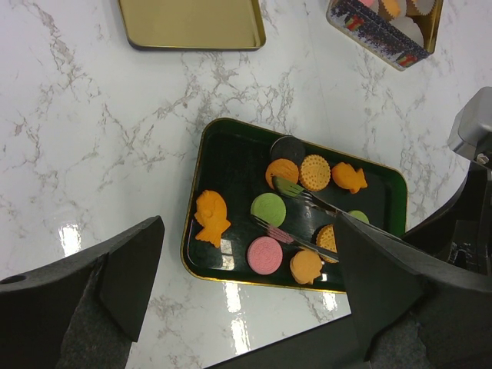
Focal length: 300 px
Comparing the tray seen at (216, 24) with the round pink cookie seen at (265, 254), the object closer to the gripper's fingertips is the round pink cookie.
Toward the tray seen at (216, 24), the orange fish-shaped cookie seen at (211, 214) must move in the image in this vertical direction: up.
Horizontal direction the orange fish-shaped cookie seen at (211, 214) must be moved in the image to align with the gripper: right.
